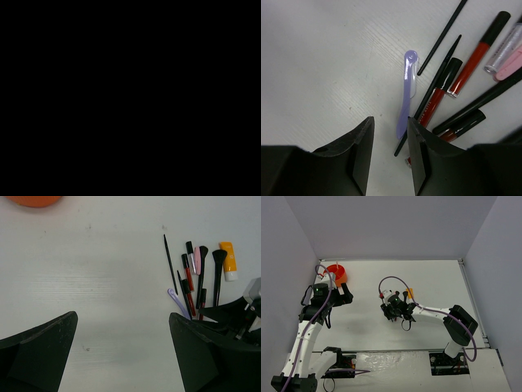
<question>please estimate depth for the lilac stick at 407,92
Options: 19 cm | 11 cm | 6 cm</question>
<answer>19 cm</answer>
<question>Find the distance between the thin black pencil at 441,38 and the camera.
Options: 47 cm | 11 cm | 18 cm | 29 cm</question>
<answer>18 cm</answer>
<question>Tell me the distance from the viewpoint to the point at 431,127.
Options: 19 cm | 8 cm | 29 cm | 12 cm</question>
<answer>19 cm</answer>
